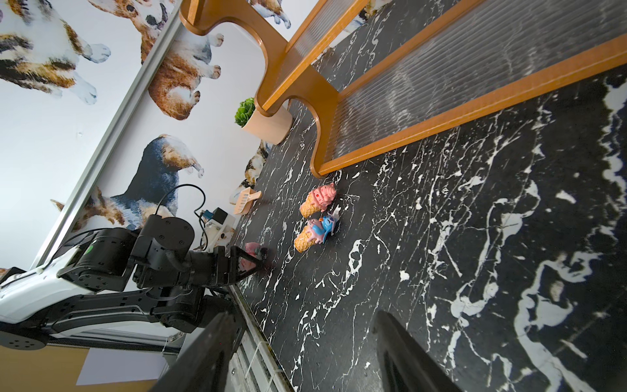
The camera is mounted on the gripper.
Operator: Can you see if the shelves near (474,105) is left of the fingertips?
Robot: no
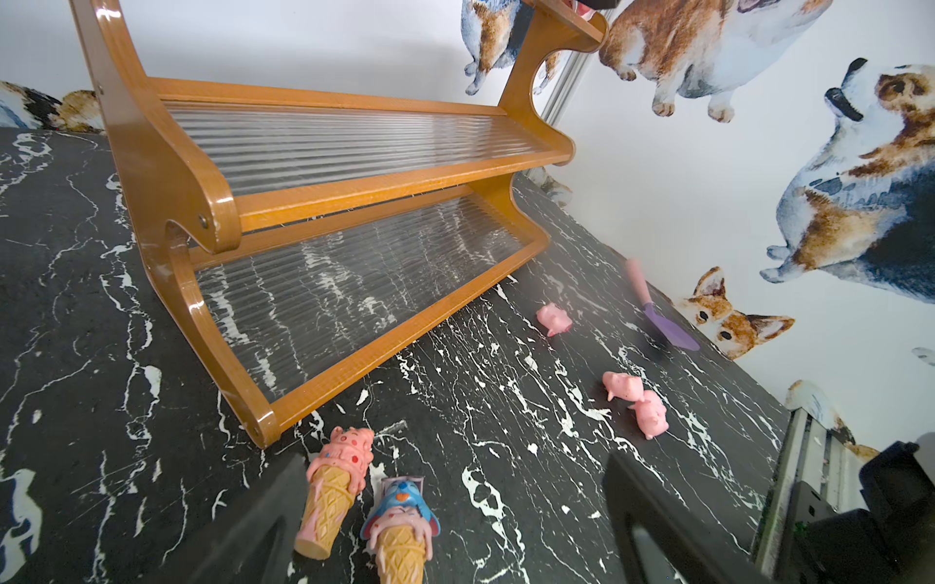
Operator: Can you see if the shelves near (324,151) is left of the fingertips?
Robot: yes
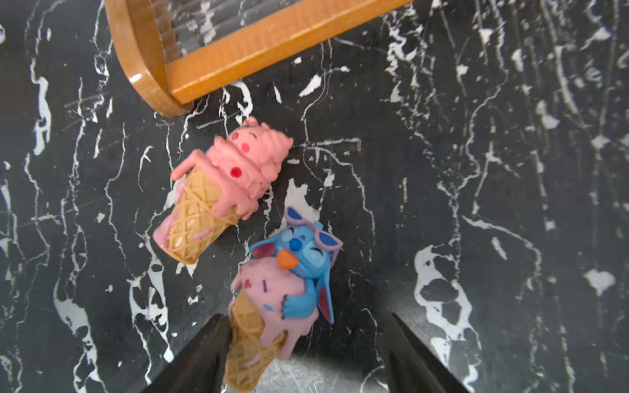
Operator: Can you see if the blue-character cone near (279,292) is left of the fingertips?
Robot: yes
